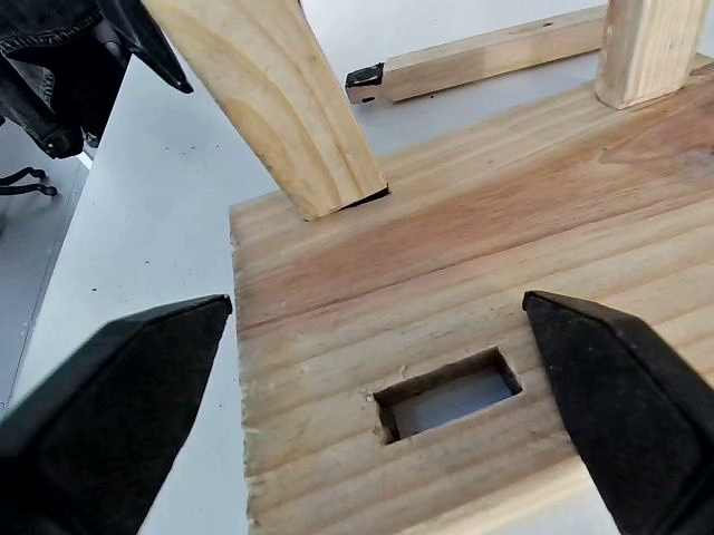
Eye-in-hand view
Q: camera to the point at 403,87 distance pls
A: Depth: 22.8 centimeters.
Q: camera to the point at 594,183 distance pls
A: Depth: 12.8 centimeters.
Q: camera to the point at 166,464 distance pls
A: Depth: 7.0 centimeters.
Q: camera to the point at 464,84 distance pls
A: Depth: 23.0 centimeters.
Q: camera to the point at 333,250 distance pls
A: Depth: 12.9 centimeters.
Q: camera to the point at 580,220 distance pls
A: Depth: 11.8 centimeters.
